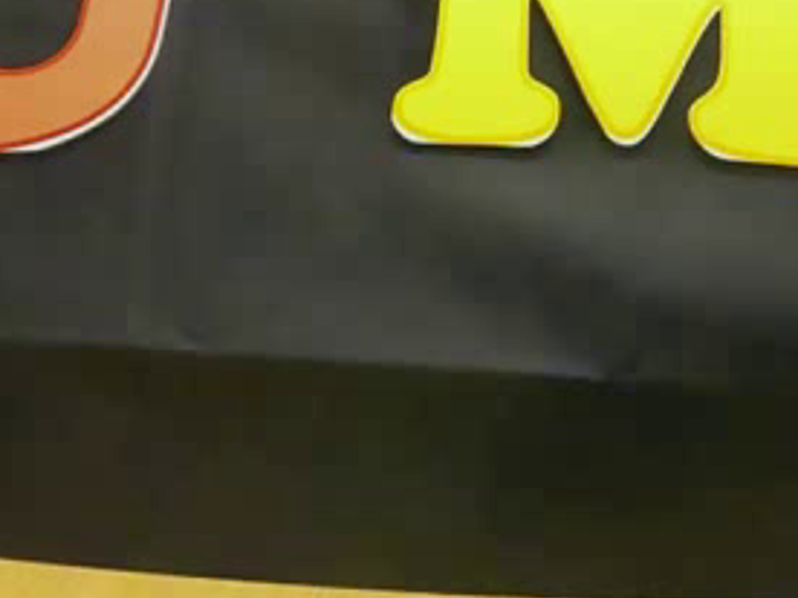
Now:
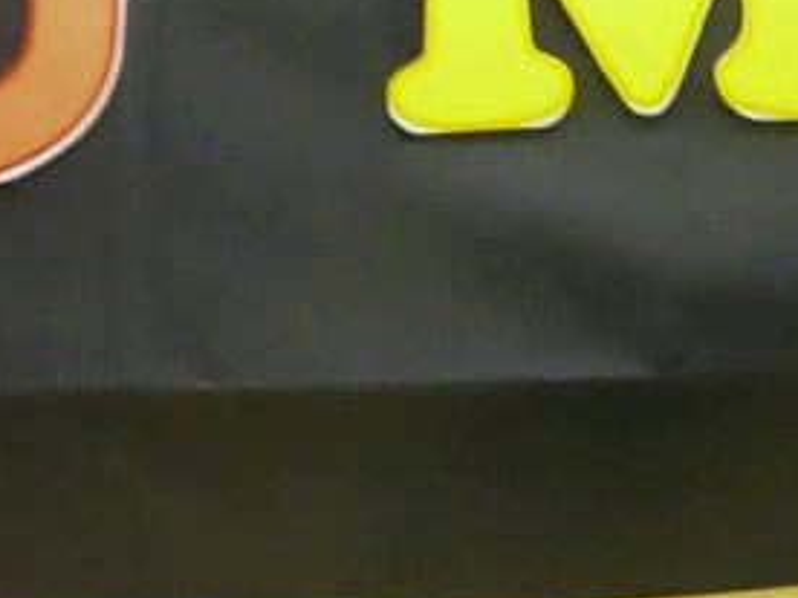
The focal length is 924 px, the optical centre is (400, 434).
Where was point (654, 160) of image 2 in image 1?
[626, 186]
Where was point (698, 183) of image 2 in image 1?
[664, 210]
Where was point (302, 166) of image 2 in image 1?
[307, 162]
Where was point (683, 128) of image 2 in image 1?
[656, 160]
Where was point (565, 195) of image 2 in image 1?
[542, 209]
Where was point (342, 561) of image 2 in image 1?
[300, 528]
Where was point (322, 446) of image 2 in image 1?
[296, 416]
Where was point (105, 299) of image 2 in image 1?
[118, 264]
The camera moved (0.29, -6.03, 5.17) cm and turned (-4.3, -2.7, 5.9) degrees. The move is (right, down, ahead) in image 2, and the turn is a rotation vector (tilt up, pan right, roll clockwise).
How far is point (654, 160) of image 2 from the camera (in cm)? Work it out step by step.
Same point in image 1: (626, 186)
Lens distortion: too large to triangulate
Depth by eye ≈ 48.6 cm
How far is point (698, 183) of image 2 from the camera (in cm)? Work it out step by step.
Same point in image 1: (664, 210)
Lens distortion: too large to triangulate
Depth by eye ≈ 48.8 cm
